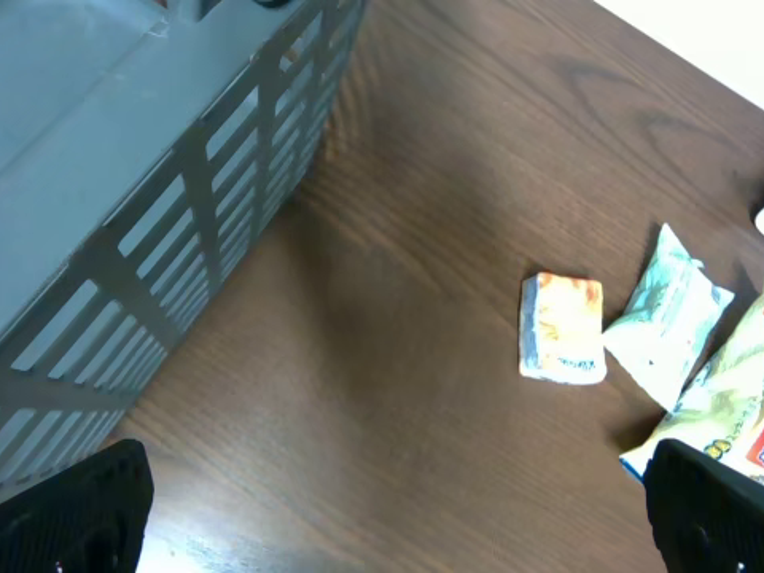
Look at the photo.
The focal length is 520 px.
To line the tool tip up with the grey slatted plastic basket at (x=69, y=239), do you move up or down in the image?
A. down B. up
B.
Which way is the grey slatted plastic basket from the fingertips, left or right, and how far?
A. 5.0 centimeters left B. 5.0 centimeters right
A.
